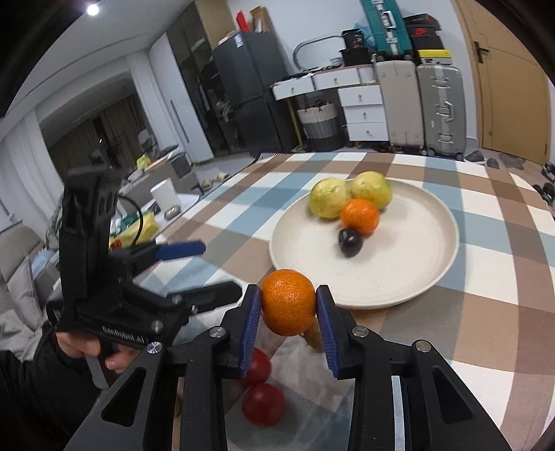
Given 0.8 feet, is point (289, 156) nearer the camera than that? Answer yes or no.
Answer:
No.
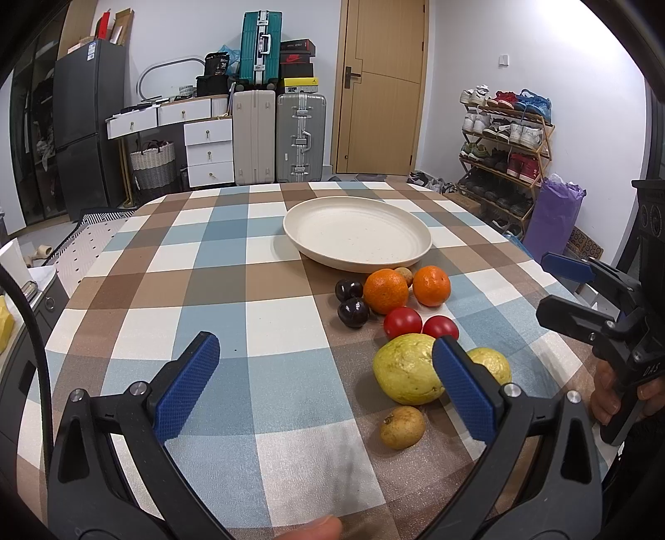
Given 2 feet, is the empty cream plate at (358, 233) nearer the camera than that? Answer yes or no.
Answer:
Yes.
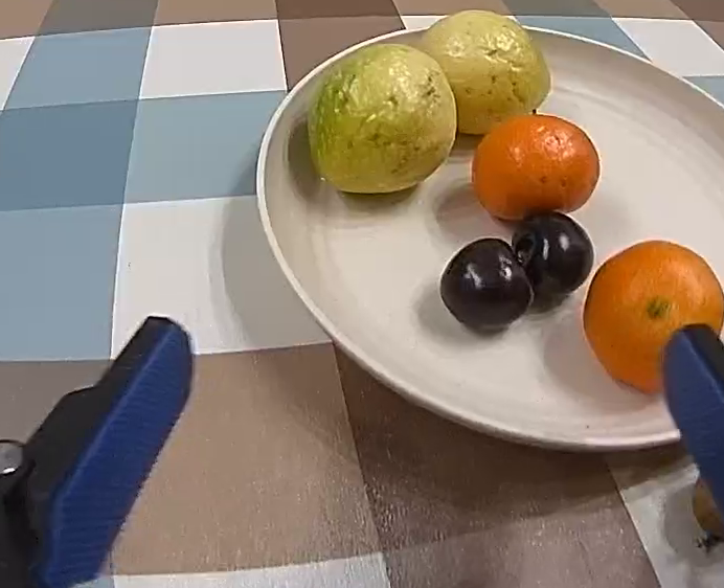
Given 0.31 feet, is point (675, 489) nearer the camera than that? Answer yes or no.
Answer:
No.
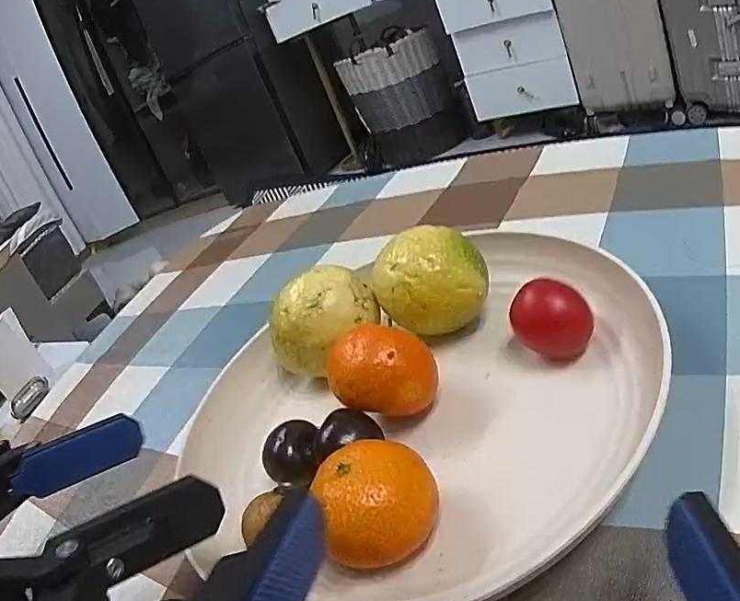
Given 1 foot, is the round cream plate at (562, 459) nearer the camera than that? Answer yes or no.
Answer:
Yes.
